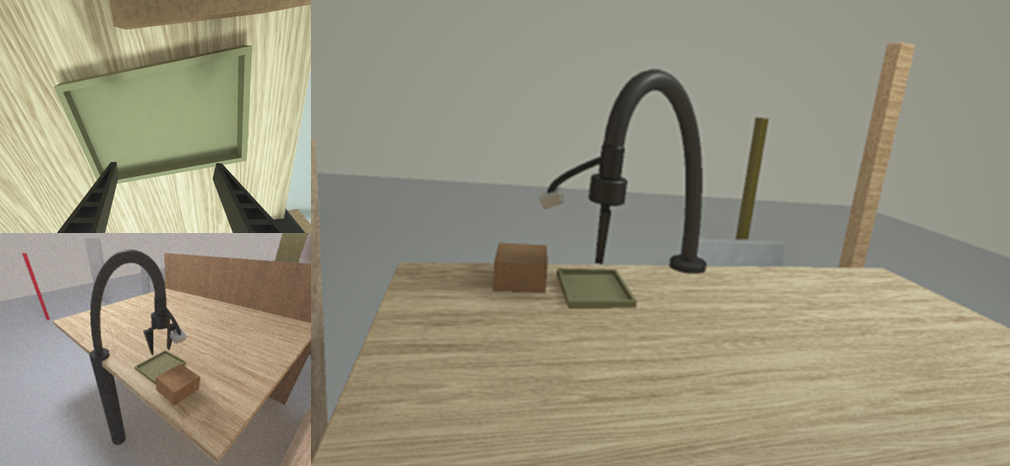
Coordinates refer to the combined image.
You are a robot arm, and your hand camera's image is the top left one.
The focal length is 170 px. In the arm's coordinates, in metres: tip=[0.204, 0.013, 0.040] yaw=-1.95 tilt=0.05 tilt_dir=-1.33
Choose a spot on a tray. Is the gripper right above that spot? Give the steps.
Tray: at (163, 114)
Spot straight below the gripper: (159, 126)
Gap right in the image ~ 0.004 m
Gap up in the image ~ 0.014 m
Image right, in the arm's axes = (cos(yaw), sin(yaw)) = (cos(-1.95), sin(-1.95)) = (-0.370, -0.929)
Image up, in the arm's axes = (-sin(yaw), cos(yaw)) = (0.929, -0.370)
Move = gap right * image right + gap up * image up = 0.004 * (-0.370, -0.929) + 0.014 * (0.929, -0.370) = (0.012, -0.009) m
Target = tip + move = (0.204, 0.013) + (0.012, -0.009) = (0.216, 0.004) m
Length of the move = sqrt(0.012**2 + (-0.009)**2) = 0.015 m
Lined up (within 0.02 m)? 0.015 < 0.02, so yes
